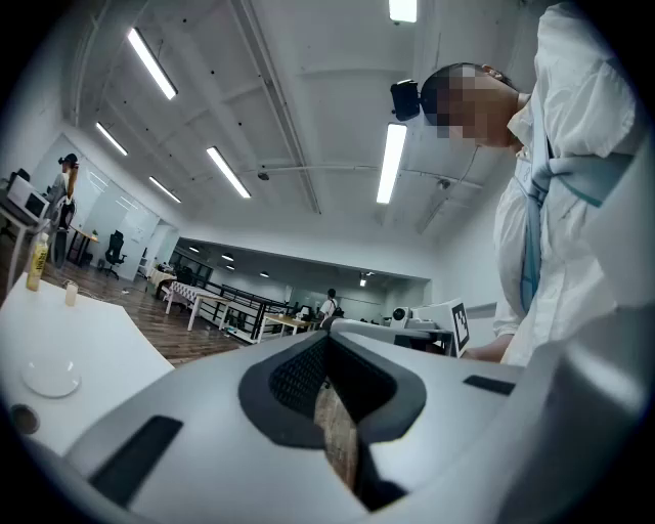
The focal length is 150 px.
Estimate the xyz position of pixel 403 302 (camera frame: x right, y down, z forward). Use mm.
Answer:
(2336, 1321, 4391)

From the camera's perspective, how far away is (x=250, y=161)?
8.856 ft

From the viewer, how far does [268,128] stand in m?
2.021

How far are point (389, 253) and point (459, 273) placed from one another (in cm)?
139.0

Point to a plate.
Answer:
(50, 377)

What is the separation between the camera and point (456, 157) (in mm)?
1541

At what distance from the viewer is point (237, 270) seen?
515.5cm

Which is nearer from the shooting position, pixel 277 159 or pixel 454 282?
pixel 454 282

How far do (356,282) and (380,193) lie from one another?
344.5cm

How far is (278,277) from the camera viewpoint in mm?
5024

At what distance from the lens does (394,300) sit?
187.85 inches

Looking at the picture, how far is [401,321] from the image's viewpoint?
0.599 ft

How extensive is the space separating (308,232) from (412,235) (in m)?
2.367

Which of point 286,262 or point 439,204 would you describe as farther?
point 286,262

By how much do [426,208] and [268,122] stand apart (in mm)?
3174

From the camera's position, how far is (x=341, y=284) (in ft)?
16.436

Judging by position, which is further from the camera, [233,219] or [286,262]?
[286,262]

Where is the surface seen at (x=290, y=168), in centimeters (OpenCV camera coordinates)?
(-55.8, -136.3, 208.9)
